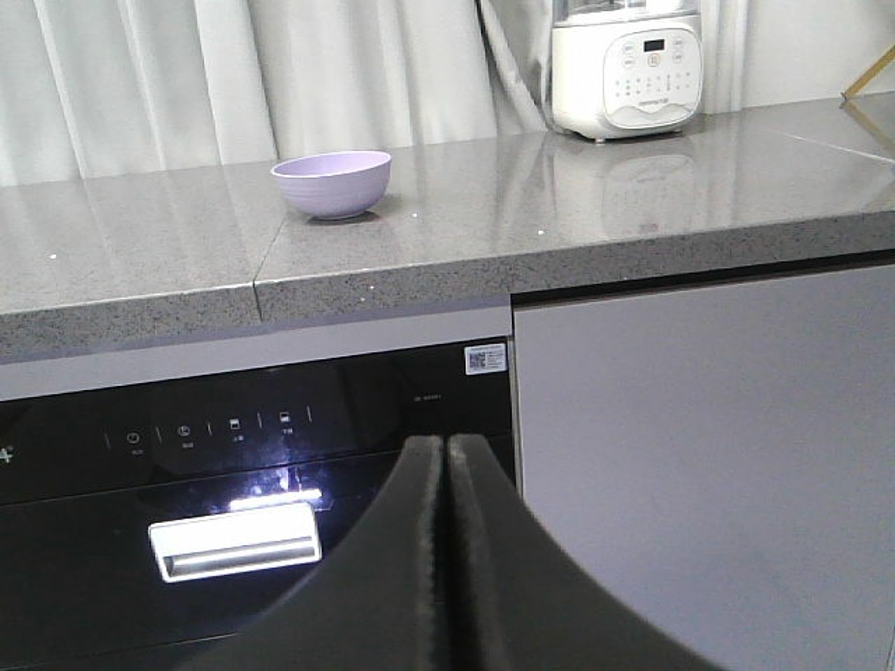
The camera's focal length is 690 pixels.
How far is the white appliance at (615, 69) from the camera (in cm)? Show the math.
True size ≈ 22.2 cm
Opposite edges: (553, 69), (702, 69)
Size in pixels = 702 − 553 = 149 px
Depth = focal length × true size / size in pixels = 690 × 22.2 / 149 = 102.8 cm
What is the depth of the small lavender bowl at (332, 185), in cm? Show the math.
True size ≈ 11.2 cm
Opposite edges: (283, 191), (388, 180)
Size in pixels = √((388 − 283)² + (191 − 180)²) = 106 px
Depth = focal length × true size / size in pixels = 690 × 11.2 / 106 = 72.9 cm
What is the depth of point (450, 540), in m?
0.104
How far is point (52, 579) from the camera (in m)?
0.747
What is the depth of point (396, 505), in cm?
9.2
